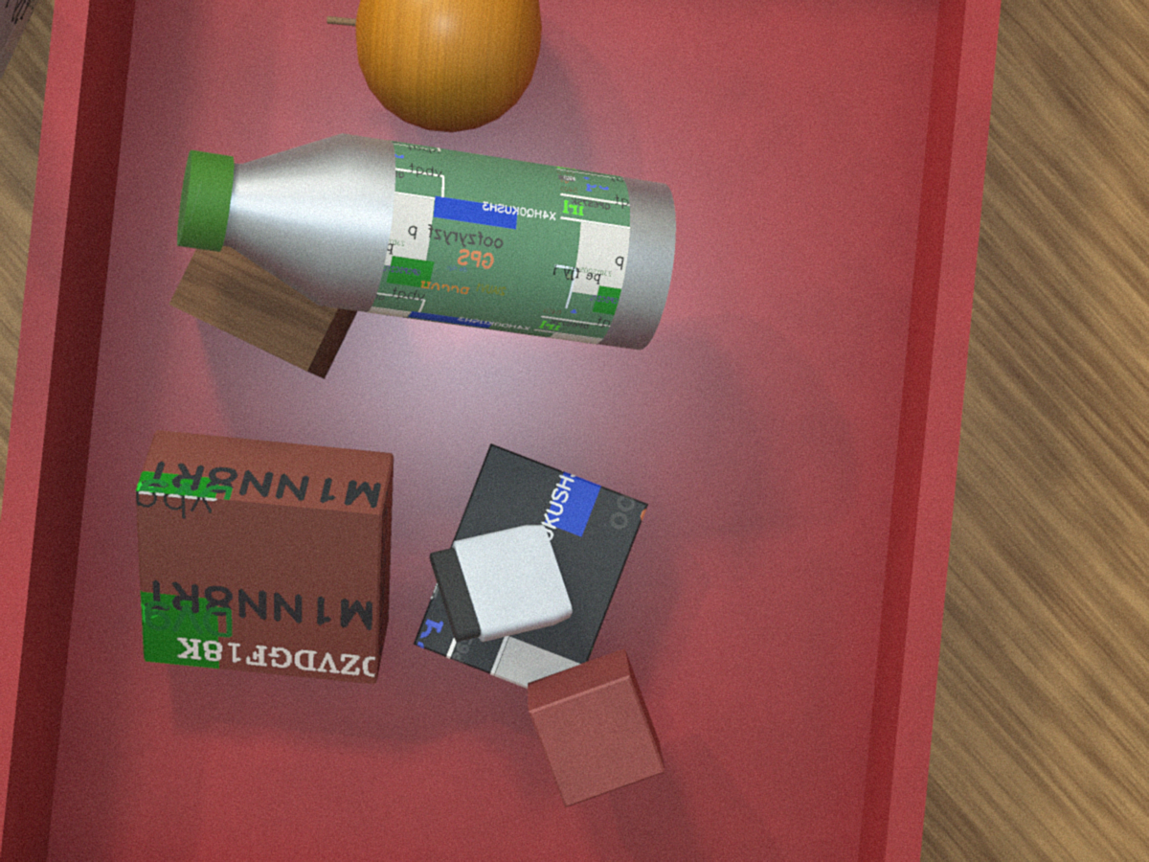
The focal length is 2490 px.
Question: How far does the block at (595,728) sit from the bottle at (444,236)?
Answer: around 6 in

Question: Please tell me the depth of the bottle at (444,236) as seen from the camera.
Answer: around 30 in

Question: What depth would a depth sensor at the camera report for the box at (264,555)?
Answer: around 32 in

